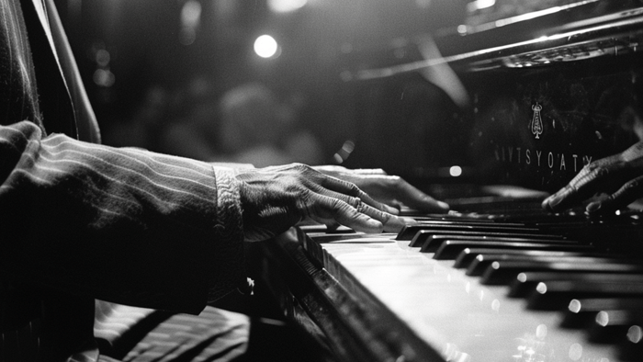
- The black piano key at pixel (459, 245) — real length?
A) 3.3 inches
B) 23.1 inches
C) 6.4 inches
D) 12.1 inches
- A
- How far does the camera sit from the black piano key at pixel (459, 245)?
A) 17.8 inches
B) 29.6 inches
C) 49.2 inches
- A
